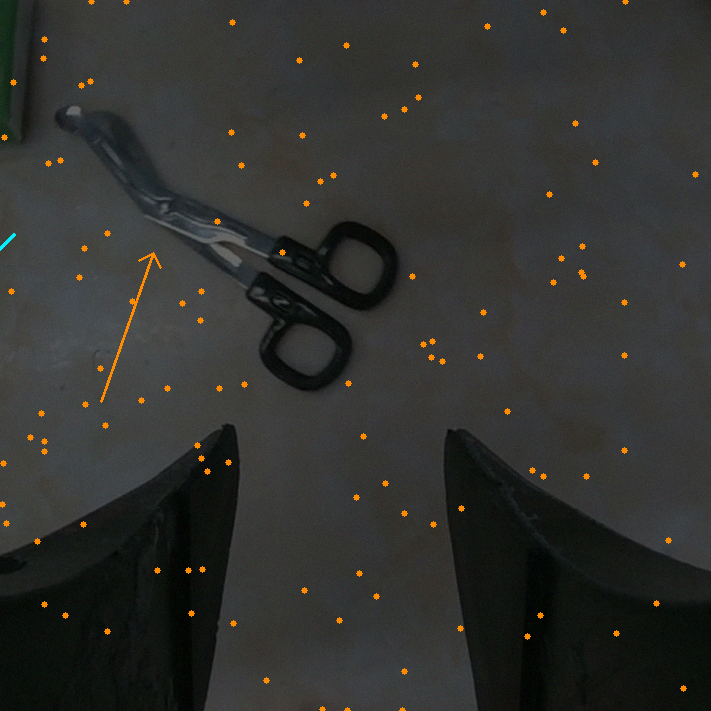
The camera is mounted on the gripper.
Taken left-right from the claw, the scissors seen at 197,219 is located 5.8 cm to the left.
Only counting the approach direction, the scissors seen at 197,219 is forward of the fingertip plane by 12.3 cm.
